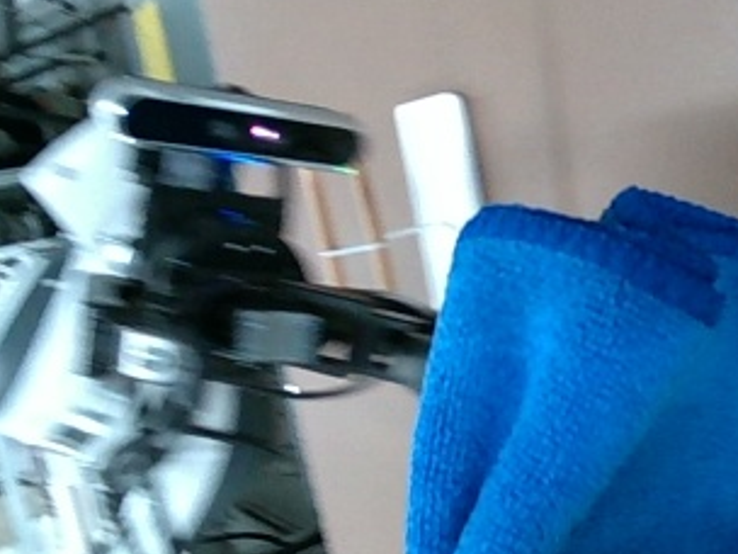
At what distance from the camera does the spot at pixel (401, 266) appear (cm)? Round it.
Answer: roughly 103 cm
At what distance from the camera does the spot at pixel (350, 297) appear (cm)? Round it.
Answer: roughly 41 cm
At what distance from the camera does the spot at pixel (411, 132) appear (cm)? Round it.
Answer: roughly 94 cm
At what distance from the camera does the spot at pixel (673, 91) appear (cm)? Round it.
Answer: roughly 63 cm
